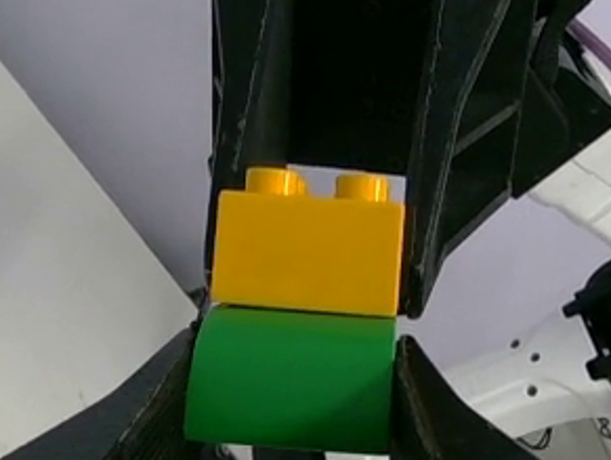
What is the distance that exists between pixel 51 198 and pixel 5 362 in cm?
17.6

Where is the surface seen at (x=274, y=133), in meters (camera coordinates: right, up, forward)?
(-0.007, 0.022, 0.187)

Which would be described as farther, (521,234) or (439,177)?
(521,234)

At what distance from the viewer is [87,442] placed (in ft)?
0.31

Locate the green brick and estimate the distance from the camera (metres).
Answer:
(286, 370), 0.126 metres

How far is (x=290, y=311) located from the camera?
0.14 metres

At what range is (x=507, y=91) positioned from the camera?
0.20m

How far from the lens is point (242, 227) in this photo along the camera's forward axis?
0.14 metres

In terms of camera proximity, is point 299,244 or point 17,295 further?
point 17,295

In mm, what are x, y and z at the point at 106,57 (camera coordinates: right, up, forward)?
(-179, 154, 746)

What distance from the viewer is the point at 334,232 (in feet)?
0.45

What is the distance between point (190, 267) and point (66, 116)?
195mm

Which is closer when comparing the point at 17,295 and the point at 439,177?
the point at 439,177

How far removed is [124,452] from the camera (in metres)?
0.09

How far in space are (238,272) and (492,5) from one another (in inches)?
3.23

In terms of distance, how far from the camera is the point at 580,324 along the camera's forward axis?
0.51m

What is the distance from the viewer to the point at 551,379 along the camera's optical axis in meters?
0.50

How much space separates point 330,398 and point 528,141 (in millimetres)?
210
